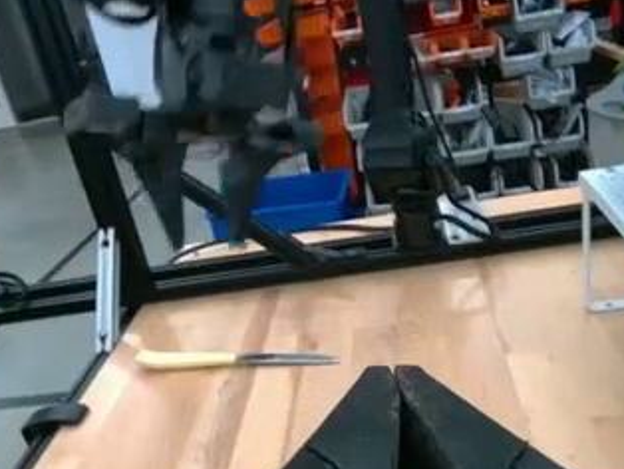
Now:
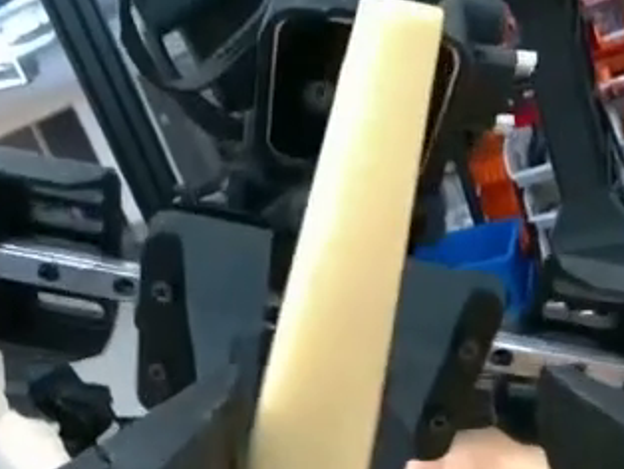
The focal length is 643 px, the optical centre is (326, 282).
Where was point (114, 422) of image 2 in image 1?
out of view
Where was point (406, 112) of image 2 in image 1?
moved
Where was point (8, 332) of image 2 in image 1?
moved
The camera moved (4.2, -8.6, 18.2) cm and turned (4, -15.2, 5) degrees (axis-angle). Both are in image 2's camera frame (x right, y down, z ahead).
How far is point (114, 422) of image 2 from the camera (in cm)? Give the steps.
Match in image 1: out of view, so can't triangulate
Depth ≈ 76.3 cm
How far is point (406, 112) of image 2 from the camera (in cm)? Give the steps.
Match in image 1: it moved, so can't triangulate
Depth ≈ 10.1 cm
